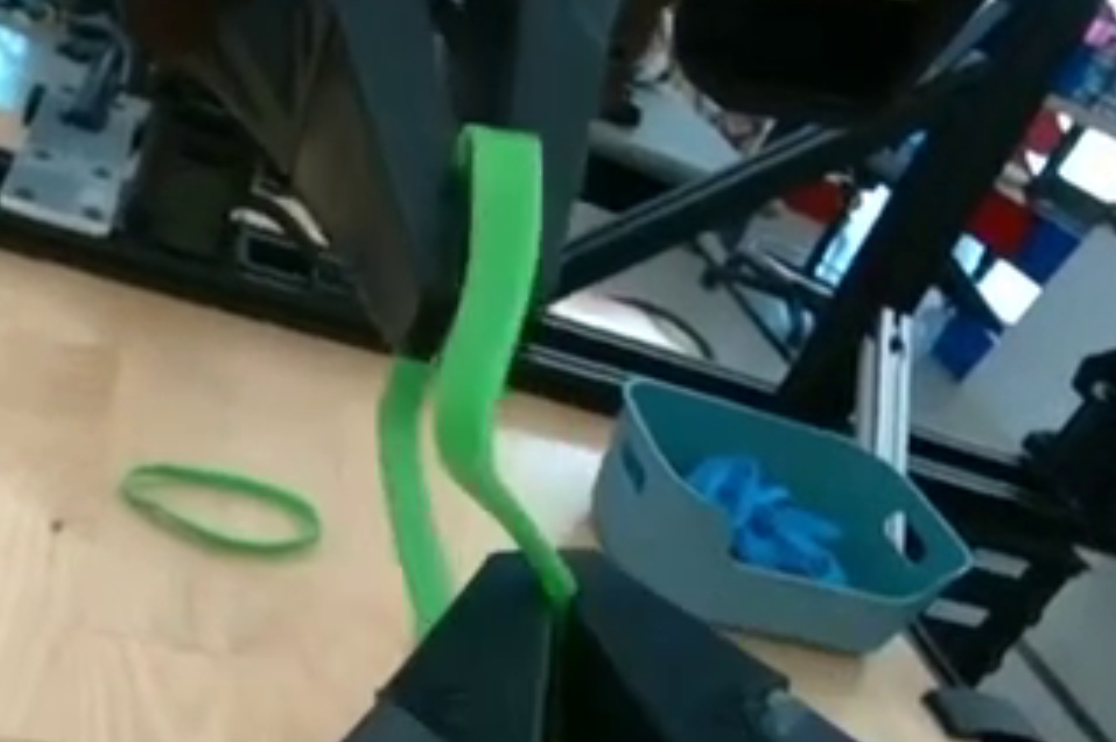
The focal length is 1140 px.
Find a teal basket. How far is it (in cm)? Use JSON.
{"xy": [666, 537], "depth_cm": 45.2}
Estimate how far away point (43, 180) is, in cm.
53.0
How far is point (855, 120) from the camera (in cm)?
19.9
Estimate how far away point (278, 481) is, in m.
0.442
